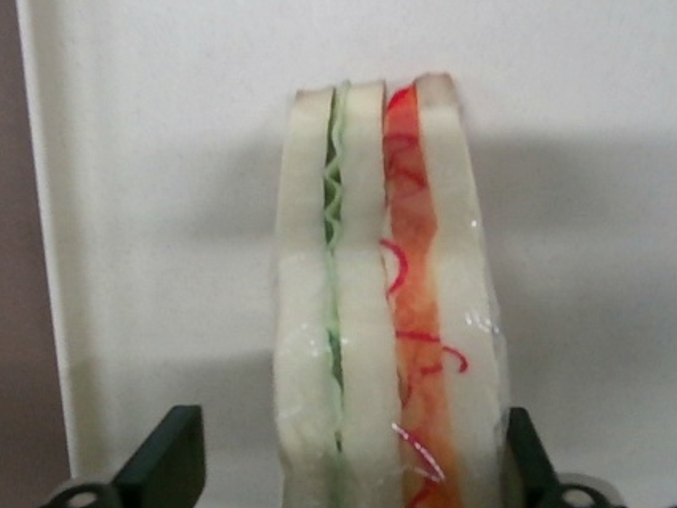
The spot at (512,341) — depth?
A) 20.6 cm
B) 31.1 cm
A
Please tell me whether the spot at (348,457) or the spot at (403,112) is farther from the camera.
A) the spot at (403,112)
B) the spot at (348,457)
A
Who's closer to the camera, the spot at (289,191) or the spot at (70,441)?
A) the spot at (289,191)
B) the spot at (70,441)
A
How much distance separates the camera from the spot at (623,454)?
A) 21.7 cm
B) 32.2 cm
C) 47.9 cm
A
What's the distance to the spot at (422,274) from the camera position?
A) 6.5 cm
B) 14.0 cm
B
In the actual world, the spot at (348,457) is how far from the spot at (422,274)?
A) 4.2 cm
B) 0.9 cm
C) 1.9 cm
D) 0.4 cm
A
In three-dimensional space, how far apart are the spot at (623,454) and the spot at (403,112)?
A) 14.9 cm
B) 3.1 cm
C) 6.8 cm
D) 1.4 cm
A
